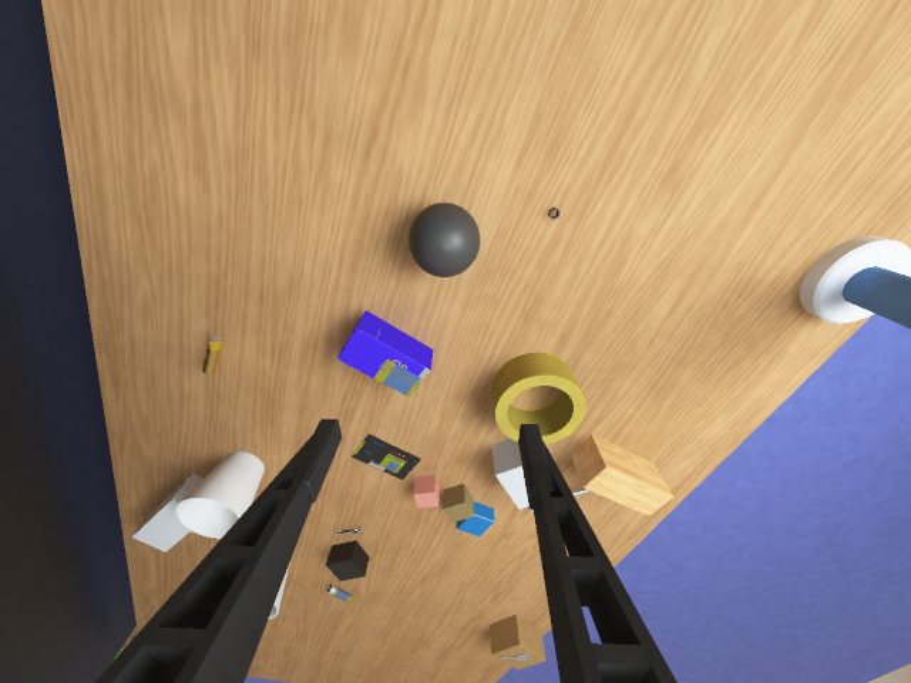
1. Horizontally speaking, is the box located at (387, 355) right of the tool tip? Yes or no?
No
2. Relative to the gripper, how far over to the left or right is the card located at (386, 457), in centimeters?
9.9 cm left
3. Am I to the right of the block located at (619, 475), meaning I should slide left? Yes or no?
No
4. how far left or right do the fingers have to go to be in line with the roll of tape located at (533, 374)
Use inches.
3.4 in right
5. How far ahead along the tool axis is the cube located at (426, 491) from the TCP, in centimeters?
Approximately 25.5 cm
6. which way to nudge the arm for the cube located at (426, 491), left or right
Left
